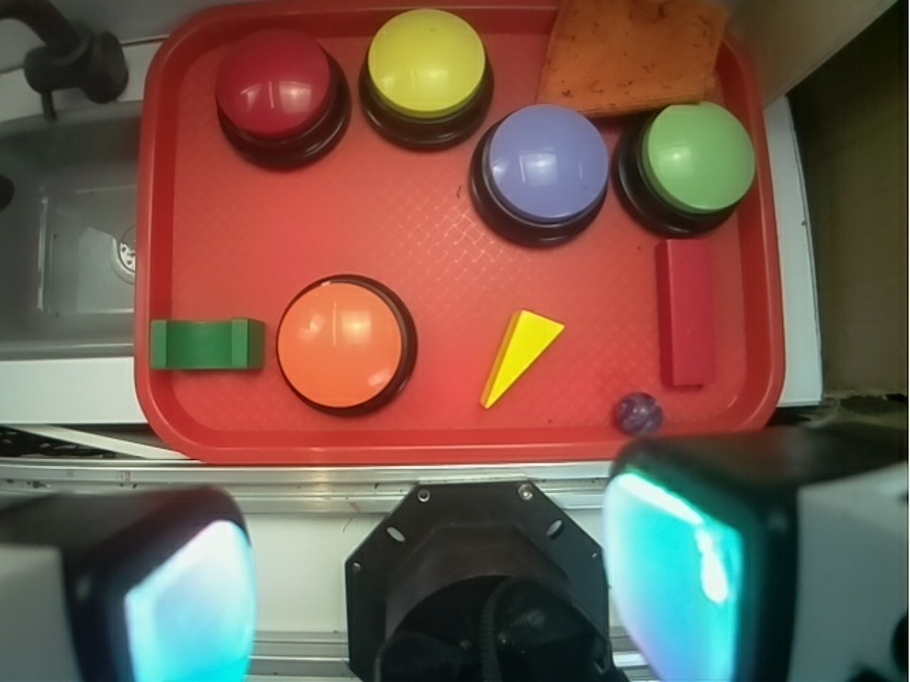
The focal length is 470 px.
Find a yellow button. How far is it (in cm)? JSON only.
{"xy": [424, 60], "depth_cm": 27.3}
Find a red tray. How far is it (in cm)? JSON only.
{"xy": [238, 235], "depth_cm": 30.1}
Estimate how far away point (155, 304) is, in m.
0.289
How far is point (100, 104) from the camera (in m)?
0.308
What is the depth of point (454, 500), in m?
0.271
